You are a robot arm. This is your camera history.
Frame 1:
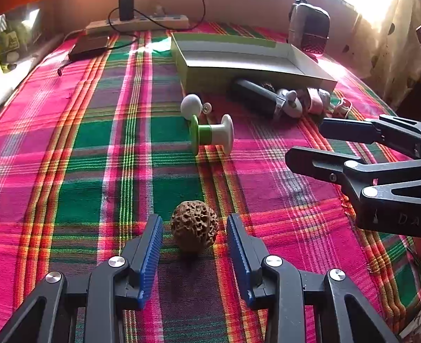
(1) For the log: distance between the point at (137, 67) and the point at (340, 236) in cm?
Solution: Approximately 32.2 centimetres
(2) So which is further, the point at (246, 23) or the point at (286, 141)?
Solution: The point at (246, 23)
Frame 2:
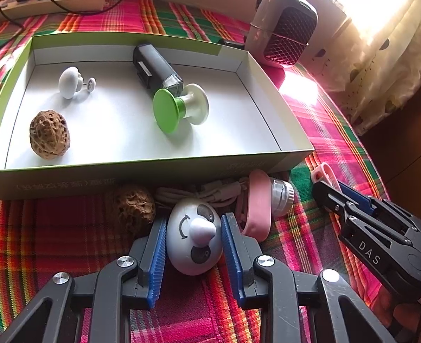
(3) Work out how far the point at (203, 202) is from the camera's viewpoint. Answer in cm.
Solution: Approximately 12.5 centimetres
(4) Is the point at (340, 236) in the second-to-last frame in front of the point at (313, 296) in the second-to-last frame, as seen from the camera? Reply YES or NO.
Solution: NO
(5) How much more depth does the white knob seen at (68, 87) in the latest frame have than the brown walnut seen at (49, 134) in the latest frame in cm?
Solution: Approximately 3.1 centimetres
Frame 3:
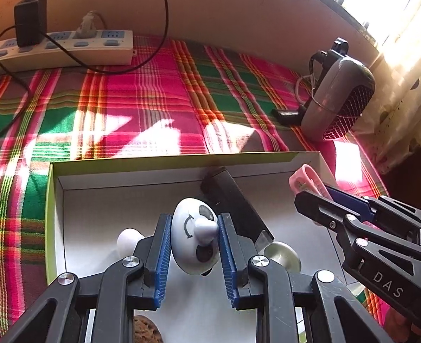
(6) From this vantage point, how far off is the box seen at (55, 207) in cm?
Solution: Approximately 10.5 centimetres
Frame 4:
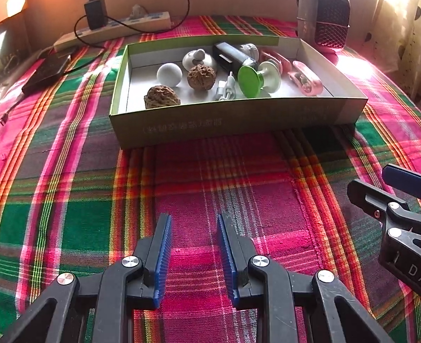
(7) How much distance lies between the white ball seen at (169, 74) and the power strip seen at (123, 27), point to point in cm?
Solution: Approximately 25.7 centimetres
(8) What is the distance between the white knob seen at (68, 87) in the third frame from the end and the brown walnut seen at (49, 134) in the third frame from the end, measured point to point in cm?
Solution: Approximately 5.4 centimetres
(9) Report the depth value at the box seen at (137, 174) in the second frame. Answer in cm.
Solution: Approximately 11.2 centimetres
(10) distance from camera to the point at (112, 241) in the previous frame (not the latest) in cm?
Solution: Approximately 12.7 centimetres
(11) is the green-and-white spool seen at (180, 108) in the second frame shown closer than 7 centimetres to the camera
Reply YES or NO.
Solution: NO
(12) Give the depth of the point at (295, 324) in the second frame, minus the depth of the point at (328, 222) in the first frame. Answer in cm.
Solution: -10.9 centimetres
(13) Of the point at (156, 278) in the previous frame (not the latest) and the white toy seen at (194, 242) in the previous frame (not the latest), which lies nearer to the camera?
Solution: The point at (156, 278) in the previous frame (not the latest)
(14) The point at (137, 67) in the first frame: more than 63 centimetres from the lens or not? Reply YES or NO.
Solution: NO
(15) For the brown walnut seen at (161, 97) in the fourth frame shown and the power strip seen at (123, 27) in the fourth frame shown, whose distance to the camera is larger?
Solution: The power strip
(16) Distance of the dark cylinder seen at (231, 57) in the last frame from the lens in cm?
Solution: Approximately 21.3 centimetres
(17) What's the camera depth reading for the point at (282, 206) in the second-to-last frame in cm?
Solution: Approximately 19.6 centimetres
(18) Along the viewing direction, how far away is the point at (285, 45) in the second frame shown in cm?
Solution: Approximately 27.9 centimetres
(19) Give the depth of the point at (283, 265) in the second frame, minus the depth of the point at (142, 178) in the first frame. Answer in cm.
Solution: -8.3 centimetres
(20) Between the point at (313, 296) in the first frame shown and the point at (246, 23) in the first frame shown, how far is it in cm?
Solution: Approximately 72.0 centimetres
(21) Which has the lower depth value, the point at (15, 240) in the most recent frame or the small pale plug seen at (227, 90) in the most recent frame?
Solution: The point at (15, 240) in the most recent frame
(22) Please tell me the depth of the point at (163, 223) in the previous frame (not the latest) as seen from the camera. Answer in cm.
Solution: Approximately 10.8 centimetres
